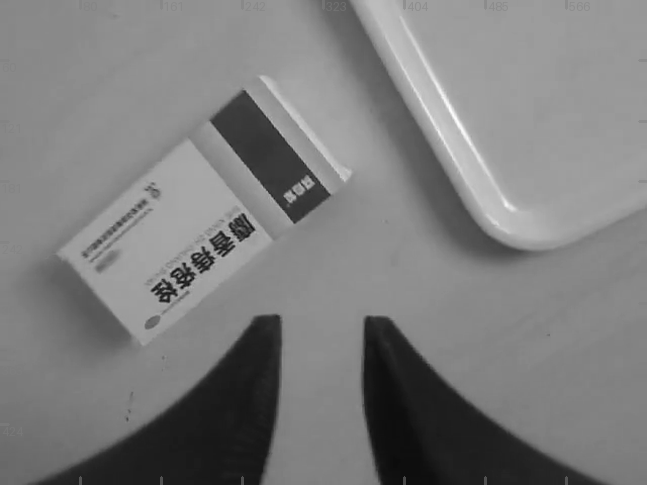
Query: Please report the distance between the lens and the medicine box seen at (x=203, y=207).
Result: 22.1cm.
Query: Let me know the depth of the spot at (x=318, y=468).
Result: 26.6cm.
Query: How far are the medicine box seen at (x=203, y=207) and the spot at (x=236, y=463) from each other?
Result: 16.4cm.
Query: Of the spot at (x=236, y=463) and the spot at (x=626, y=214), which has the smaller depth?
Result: The spot at (x=236, y=463).
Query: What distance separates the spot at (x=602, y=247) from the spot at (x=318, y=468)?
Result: 18.0cm.
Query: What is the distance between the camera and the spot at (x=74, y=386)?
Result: 27.8cm.
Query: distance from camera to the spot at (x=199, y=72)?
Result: 24.5cm.
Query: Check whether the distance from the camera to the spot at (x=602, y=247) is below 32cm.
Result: Yes.
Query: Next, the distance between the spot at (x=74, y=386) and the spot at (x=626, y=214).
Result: 29.3cm.
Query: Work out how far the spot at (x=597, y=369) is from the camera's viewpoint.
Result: 23.8cm.
